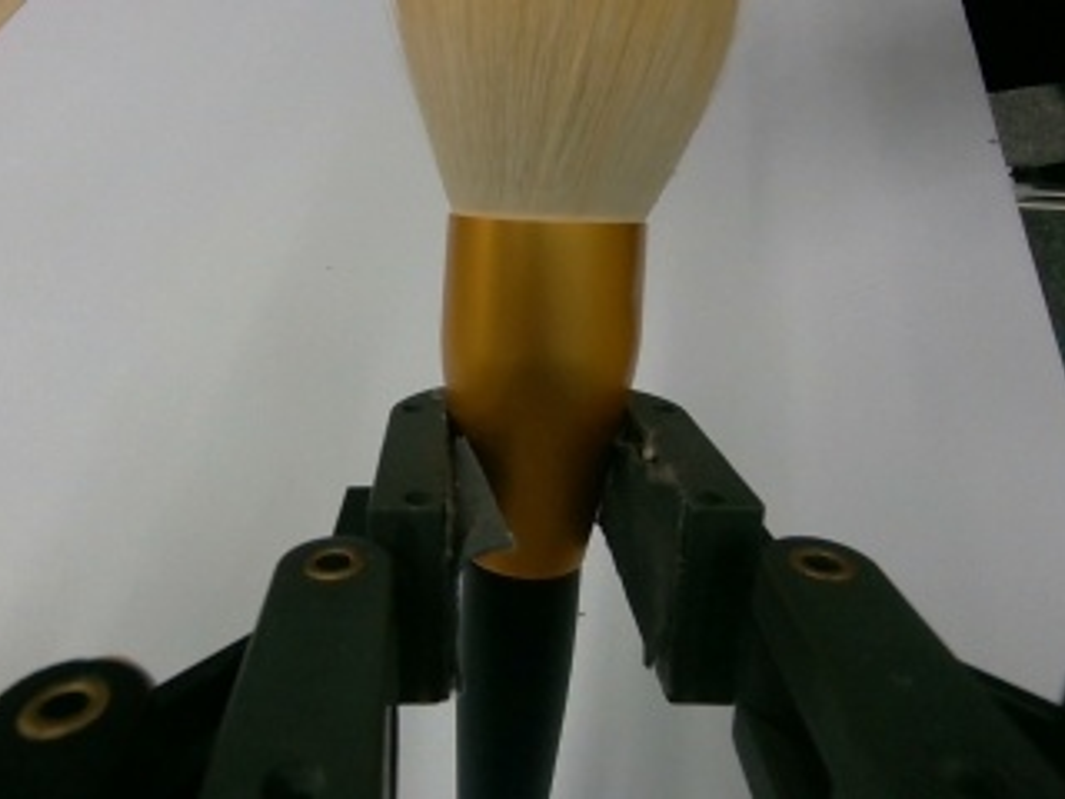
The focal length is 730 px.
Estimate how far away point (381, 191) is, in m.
0.31
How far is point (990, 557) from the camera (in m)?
0.20
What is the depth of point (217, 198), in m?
0.31
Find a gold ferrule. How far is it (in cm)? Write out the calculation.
Position in the image: (544, 277)
Opposite edges: (527, 577), (546, 225)
Apparent size = √((546 − 527)² + (577 − 225)²) = 353 px
Physical size ≈ 4.2 cm
Distance = focal length × physical size / apparent size = 730 × 4.2 / 353 = 8.7 cm
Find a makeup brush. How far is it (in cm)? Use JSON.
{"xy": [564, 84], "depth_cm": 7.3}
